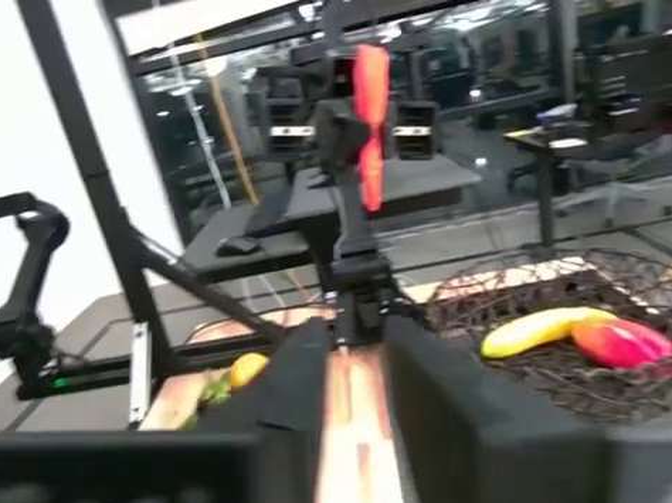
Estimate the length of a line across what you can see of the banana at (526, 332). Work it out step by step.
Real span: about 16.6 cm
Edge pixels: (481, 348), (596, 309)
Span in pixels = sqrt((596 - 481)^2 + (348 - 309)^2) = 121 px
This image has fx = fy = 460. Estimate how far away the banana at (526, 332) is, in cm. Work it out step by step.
Distance from the camera = focal length * real span / span in pixels = 460 * 16.6 / 121 = 63.1 cm
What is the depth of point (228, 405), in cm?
6.5
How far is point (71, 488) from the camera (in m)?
0.036
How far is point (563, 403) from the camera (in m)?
0.453
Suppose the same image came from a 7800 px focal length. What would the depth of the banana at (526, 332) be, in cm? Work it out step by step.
Distance from the camera = focal length * real span / span in pixels = 7800 * 16.6 / 121 = 1070.1 cm
